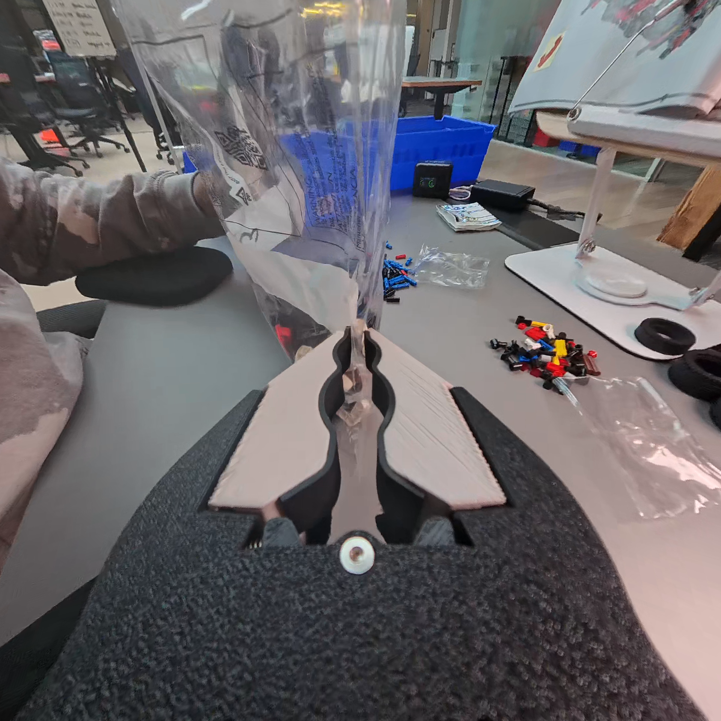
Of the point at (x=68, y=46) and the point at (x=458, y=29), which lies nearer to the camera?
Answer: the point at (x=68, y=46)
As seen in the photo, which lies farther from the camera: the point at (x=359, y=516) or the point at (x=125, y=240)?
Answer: the point at (x=125, y=240)
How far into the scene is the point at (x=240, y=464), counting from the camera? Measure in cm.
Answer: 7.2 cm
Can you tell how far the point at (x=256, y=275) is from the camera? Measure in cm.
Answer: 15.3 cm
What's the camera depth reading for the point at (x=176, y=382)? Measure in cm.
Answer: 27.5 cm
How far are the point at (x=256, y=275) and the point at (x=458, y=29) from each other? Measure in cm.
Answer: 693.1 cm
